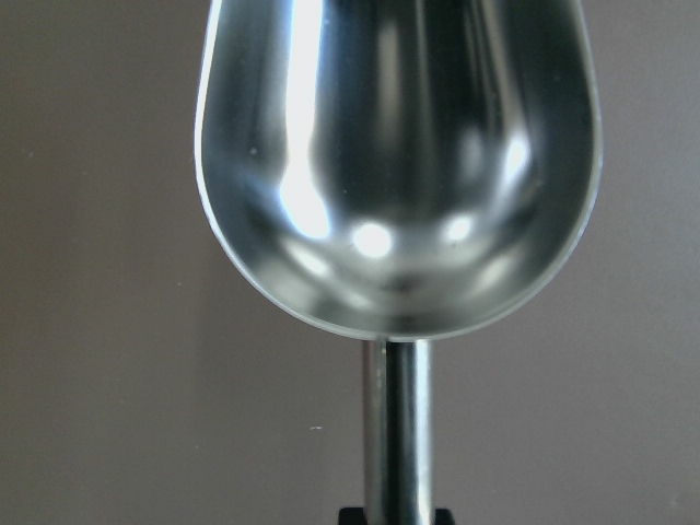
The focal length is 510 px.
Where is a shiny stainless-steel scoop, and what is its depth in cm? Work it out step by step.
Position in the image: (397, 152)
Endpoints: (234, 262), (562, 262)
Span in the image = 562 − 234 = 328 px
True span ≈ 8.4 cm
Depth = focal length × true span / span in the image = 510 × 8.4 / 328 = 13.1 cm
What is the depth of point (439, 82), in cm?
12.1
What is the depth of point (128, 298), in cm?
24.2
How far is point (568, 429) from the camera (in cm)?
25.5
